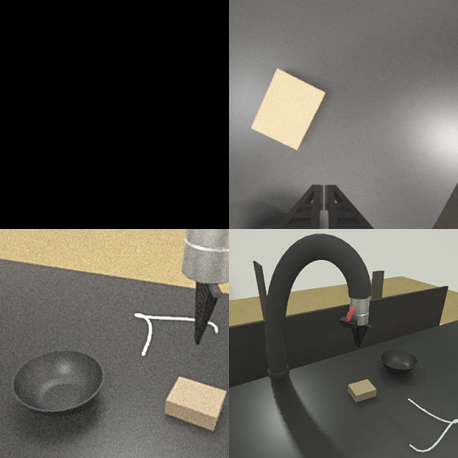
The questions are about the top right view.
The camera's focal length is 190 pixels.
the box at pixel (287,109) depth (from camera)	241 millimeters.
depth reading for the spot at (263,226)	252 millimeters.
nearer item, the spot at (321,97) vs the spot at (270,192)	The spot at (321,97).
